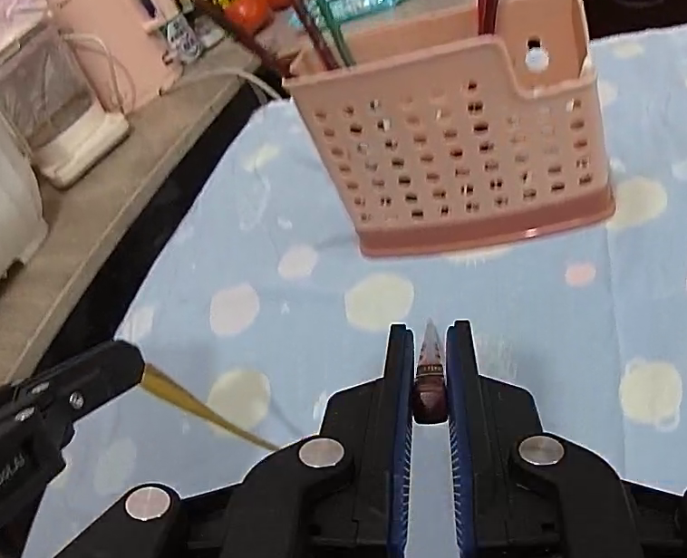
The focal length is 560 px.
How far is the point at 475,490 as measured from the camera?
0.076 m

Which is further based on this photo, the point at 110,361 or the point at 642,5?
the point at 642,5

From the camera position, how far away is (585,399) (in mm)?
266

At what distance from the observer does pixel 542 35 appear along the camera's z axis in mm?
316

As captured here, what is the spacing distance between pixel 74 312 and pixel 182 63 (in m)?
0.559

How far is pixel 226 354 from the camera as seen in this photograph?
404 millimetres

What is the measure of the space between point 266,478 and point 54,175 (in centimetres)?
74.2

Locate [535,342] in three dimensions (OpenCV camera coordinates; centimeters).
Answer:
(10.6, 3.8, 30.3)

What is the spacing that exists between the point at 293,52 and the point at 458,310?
58.2cm

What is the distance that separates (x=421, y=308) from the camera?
1.166 ft

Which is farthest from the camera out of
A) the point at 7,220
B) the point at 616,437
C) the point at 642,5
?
the point at 642,5

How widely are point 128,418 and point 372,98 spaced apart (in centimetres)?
29.5

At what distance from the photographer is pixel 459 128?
1.030ft

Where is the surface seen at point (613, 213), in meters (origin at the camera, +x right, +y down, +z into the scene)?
(0.176, -0.041, 0.337)

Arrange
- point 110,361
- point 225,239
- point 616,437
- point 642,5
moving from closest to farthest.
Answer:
point 110,361 < point 616,437 < point 225,239 < point 642,5

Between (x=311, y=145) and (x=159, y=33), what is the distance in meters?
0.443

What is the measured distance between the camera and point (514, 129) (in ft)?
1.008

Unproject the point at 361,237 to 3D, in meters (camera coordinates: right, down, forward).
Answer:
(0.013, -0.030, 0.407)

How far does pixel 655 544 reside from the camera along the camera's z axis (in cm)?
6.3

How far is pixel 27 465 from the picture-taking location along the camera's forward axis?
0.420 ft

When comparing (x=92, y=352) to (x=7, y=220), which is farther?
(x=7, y=220)

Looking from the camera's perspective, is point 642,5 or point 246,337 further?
point 642,5

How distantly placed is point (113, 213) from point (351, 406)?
53.3cm
